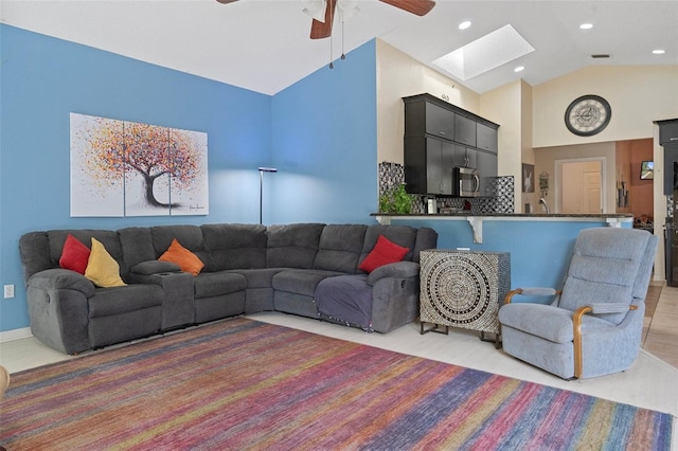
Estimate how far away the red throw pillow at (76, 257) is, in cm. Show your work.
Endpoints: (73, 235), (63, 269)
True span ≈ 30.3 cm
Span in the image = √((73 - 63)² + (269 - 235)²) = 35 px
Focal length ≈ 450 px
Distance from the camera = focal length × true span / span in the image = 450 × 30.3 / 35 = 389.6 cm
